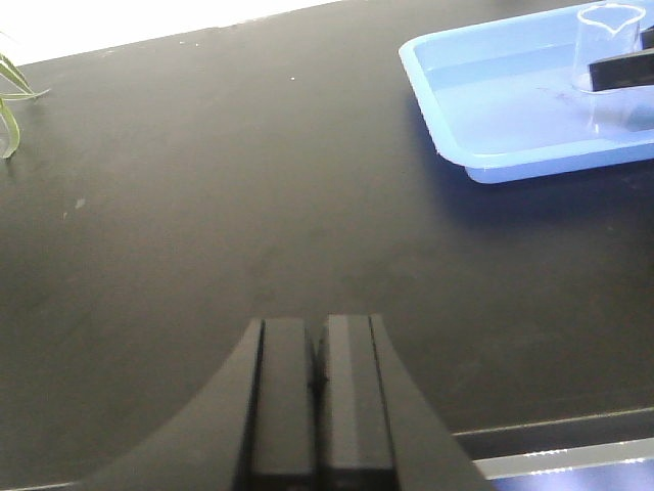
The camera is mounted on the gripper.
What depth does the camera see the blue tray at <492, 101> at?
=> Roughly 446 mm
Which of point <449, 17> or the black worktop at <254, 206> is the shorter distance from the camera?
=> The black worktop at <254, 206>
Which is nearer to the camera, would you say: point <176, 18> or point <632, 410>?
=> Point <632, 410>
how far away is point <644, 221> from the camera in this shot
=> Roughly 302 mm
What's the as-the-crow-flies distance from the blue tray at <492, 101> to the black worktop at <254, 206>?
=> Roughly 230 mm
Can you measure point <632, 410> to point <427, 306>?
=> Roughly 104 mm
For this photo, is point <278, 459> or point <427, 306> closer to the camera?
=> Point <278, 459>
